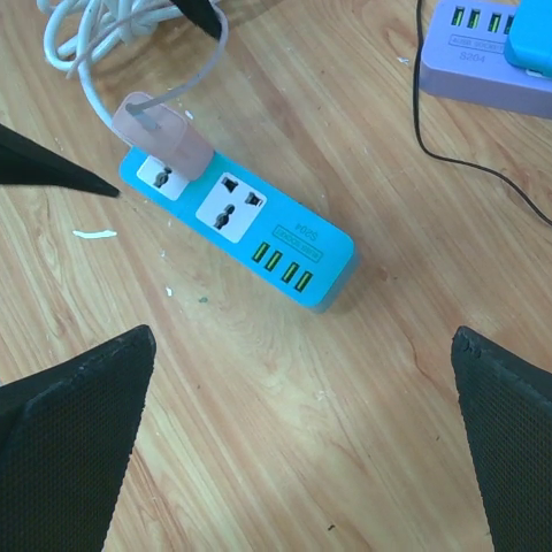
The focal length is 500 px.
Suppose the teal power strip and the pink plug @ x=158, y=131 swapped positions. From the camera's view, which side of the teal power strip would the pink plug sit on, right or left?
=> right
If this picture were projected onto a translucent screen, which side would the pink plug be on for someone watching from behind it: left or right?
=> right
